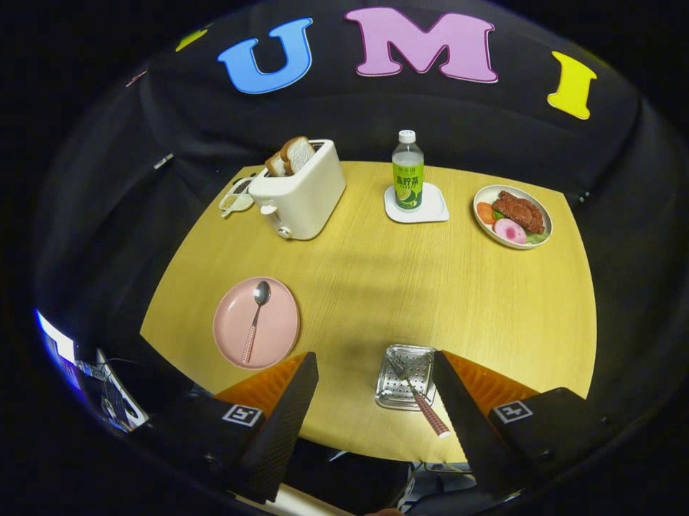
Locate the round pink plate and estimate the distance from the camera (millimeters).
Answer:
(278,329), 419 millimeters

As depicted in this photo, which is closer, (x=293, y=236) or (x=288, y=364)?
(x=288, y=364)

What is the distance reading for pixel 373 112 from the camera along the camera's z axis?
0.558 metres

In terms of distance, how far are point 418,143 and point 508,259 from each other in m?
0.478

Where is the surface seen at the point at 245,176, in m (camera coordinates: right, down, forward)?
(-0.411, -0.378, 0.850)

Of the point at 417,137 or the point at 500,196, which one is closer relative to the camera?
the point at 500,196

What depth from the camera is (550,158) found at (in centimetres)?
44.6

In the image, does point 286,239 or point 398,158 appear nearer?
point 398,158

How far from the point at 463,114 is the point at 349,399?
0.800 meters

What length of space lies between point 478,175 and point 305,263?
1.768ft

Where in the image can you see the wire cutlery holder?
[405,376]

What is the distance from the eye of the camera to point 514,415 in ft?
0.161

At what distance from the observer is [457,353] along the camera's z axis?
31.8 cm

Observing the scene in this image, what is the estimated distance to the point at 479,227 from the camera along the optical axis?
447 millimetres

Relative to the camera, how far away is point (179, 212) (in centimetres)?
100.8

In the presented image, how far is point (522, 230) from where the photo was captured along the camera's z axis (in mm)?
389

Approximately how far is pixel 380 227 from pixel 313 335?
0.964 ft

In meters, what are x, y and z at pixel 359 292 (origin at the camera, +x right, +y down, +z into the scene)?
(0.028, 0.074, 0.430)

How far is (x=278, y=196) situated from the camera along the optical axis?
16.41 inches
